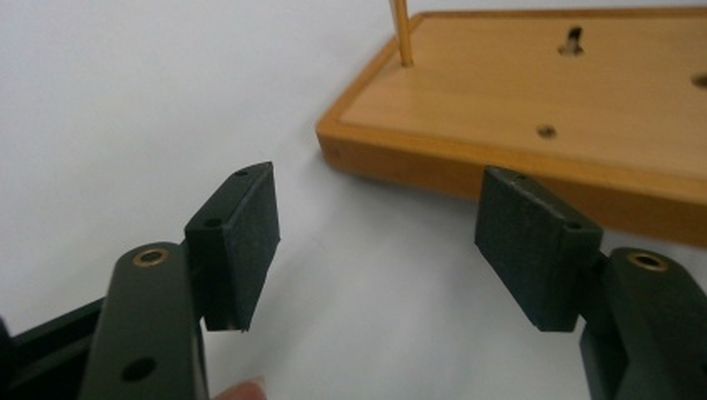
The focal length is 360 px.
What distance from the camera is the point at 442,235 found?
15.9 centimetres

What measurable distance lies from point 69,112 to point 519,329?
0.207 m

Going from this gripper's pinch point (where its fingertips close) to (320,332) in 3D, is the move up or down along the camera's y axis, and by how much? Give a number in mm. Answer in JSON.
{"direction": "down", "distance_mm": 52}

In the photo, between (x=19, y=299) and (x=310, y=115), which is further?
(x=310, y=115)

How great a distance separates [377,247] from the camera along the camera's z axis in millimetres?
150

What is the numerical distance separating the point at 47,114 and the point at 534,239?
18.8 cm

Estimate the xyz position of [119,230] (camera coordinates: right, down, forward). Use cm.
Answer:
(-8.6, 1.1, 13.2)

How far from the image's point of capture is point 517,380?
5.23 inches

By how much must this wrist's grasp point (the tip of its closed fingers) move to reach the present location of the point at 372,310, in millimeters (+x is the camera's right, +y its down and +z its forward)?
(2, 46, 28)

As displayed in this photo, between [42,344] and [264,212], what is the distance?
0.049 metres

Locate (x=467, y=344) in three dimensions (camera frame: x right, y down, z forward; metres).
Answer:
(0.043, 0.054, 0.136)

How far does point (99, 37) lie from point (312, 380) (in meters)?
0.189

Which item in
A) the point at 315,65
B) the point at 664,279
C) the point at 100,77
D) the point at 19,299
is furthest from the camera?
the point at 315,65

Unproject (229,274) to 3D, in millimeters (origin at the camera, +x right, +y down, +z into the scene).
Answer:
(-25, 15, 74)

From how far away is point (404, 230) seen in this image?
0.513ft

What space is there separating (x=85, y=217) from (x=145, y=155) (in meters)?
0.033

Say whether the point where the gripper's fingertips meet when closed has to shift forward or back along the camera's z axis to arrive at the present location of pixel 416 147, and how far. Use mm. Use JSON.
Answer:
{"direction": "forward", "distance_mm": 38}

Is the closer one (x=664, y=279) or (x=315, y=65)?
(x=664, y=279)

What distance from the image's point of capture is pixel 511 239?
89mm

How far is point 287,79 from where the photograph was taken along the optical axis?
18.8 centimetres

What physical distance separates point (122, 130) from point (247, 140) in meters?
0.052

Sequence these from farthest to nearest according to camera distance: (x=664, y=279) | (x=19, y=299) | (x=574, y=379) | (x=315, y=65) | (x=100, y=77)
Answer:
(x=315, y=65), (x=100, y=77), (x=574, y=379), (x=19, y=299), (x=664, y=279)

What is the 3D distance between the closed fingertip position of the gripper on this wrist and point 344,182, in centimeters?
5.6

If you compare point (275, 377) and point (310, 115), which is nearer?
point (275, 377)

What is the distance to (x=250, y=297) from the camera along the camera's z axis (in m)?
0.083

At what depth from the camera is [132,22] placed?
0.187 m

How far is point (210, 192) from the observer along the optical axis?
147 mm
